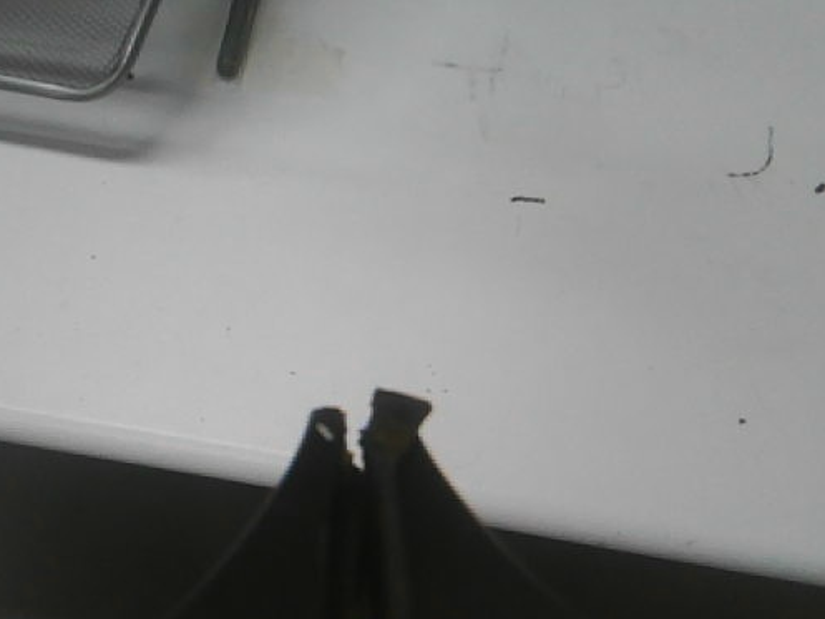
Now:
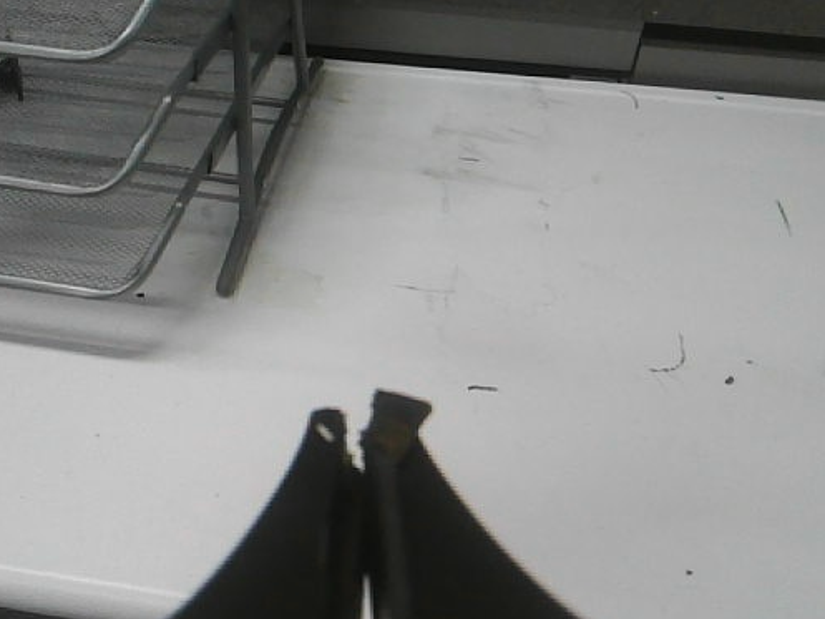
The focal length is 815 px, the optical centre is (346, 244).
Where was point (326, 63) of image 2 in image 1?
out of view
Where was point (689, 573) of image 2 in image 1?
[742, 422]
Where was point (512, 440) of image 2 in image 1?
[558, 265]
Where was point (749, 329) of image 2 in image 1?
out of view
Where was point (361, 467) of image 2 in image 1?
on the gripper
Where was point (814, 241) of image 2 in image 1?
out of view
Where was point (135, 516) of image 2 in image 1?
[141, 353]
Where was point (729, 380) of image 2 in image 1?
[820, 188]
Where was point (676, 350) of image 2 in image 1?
[762, 149]
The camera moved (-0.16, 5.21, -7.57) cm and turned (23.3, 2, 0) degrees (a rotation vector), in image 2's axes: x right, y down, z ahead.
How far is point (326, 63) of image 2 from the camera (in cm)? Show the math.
Match in image 1: out of view, so can't triangulate
Estimated depth ~ 68.2 cm
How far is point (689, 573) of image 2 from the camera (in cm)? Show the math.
Match in image 1: (742, 422)
Lens distortion: small
With the camera's turn undone = (742, 422) rotated by (-23.3, -2, 0) degrees = (782, 820)
Shift in y = 820 - 573 = 247 px
Pixels from centre = 820 - 244 = 576 px
Depth = (focal length * move down - pixels from centre * move ahead) / shift = (815 * 5.21 - 576 * (-7.57)) / 247 = (4246.15 - (-4360.32)) / 247 = 8606.47 / 247 = 34.8 cm
